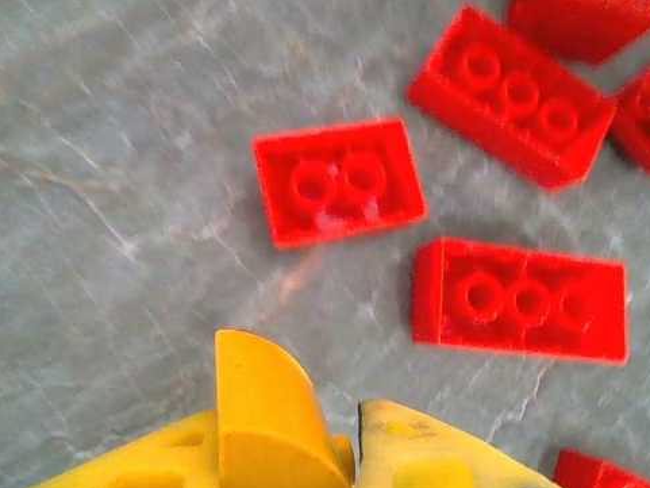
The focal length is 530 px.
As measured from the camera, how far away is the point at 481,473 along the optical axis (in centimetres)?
6.9

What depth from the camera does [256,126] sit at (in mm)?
179

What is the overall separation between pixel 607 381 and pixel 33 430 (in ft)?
0.62

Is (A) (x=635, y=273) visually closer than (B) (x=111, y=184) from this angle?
No

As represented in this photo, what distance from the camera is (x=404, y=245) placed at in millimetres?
183

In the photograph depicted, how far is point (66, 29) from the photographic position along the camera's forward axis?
169 mm

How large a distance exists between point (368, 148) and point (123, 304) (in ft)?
0.29

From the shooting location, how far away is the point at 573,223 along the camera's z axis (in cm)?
20.1

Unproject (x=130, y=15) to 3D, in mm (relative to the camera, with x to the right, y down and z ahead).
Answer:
(-66, -78, 175)

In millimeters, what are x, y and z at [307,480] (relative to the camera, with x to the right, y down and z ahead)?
(-2, 30, 68)

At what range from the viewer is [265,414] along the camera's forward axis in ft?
0.23

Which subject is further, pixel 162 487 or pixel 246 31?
pixel 246 31

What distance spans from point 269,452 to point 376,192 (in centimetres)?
10.6

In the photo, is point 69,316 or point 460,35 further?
point 460,35

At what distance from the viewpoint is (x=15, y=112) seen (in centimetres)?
16.1

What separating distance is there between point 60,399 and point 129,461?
0.10 meters

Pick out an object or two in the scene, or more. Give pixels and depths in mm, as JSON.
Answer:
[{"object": "curved yellow lego", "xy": [266, 406], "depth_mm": 73}]

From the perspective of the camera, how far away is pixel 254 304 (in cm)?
16.8
